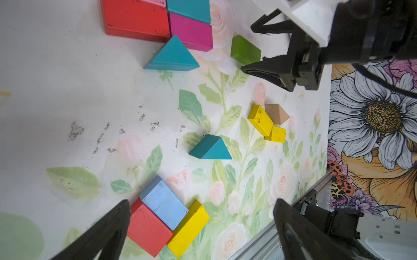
If the end effector should aim straight at the green block at x=244, y=49, what in-plane move is needed? Give it in cm.
6.6 centimeters right, then 8.5 centimeters up
What is the projected distance from the fingertips to the green block at x=244, y=49 along the approach direction? Give it in cm.
roughly 20.2 centimeters
